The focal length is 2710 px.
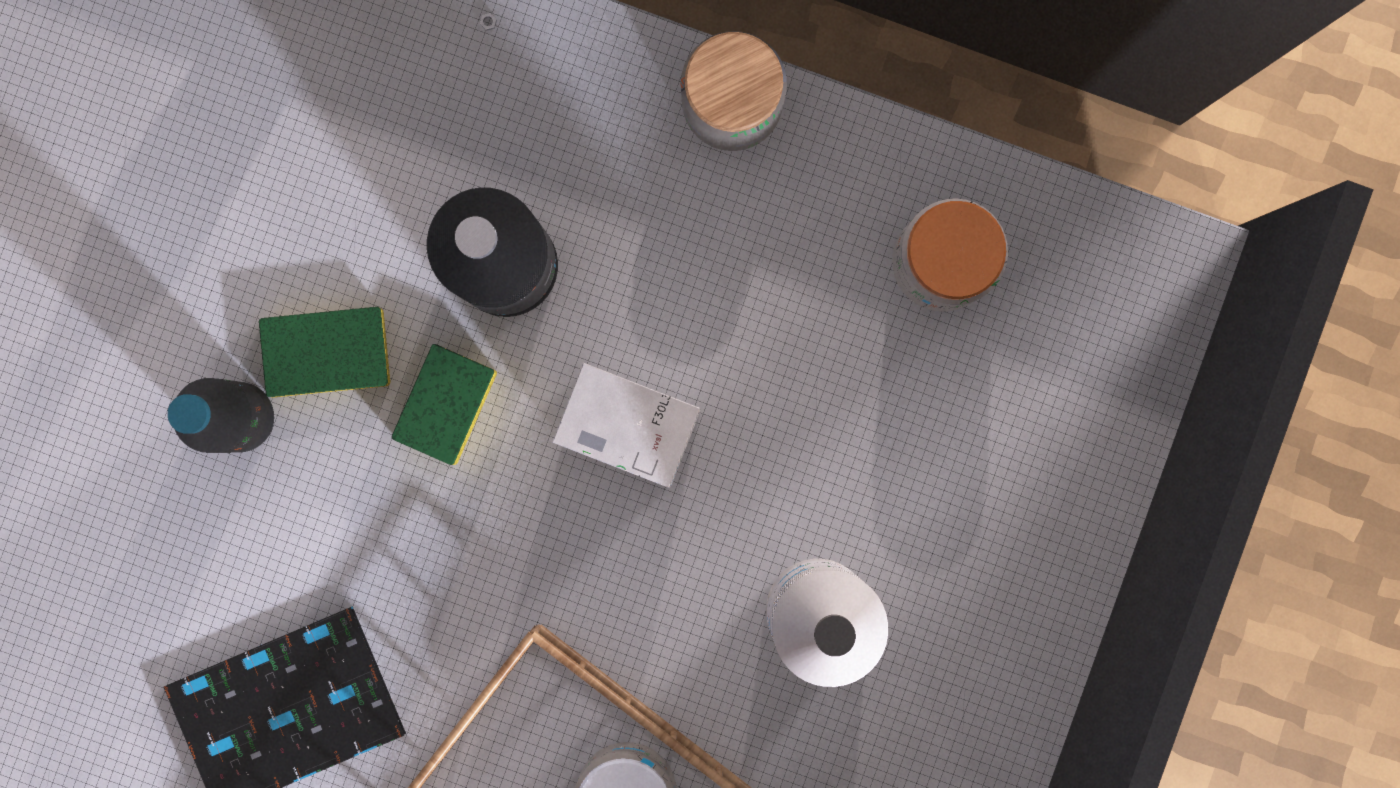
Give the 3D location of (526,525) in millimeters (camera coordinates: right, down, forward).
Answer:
(-147, 111, 2293)

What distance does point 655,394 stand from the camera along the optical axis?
83.87 inches

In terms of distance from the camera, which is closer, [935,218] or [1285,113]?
[935,218]

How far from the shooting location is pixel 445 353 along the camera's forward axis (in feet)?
7.409

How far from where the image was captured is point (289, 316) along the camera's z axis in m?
2.272

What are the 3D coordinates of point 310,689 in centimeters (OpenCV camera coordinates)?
(-32.8, 24.9, 227.6)

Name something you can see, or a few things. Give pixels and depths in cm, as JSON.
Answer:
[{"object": "box", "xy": [626, 425], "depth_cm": 213.0}, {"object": "sponge", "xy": [324, 352], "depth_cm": 227.1}]

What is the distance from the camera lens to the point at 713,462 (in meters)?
2.294

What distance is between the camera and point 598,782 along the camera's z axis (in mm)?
2179

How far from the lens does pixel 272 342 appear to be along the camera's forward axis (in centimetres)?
227.1

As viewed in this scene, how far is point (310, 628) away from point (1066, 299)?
2.286 ft

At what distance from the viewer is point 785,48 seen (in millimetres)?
3152

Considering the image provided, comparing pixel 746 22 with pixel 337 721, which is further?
pixel 746 22

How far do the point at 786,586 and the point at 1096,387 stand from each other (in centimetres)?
36.4

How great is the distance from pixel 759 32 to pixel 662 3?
0.118m

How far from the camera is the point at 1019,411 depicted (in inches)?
90.34

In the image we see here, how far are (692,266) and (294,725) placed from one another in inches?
20.16

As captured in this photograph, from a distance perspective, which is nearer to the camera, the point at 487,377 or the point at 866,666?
the point at 866,666
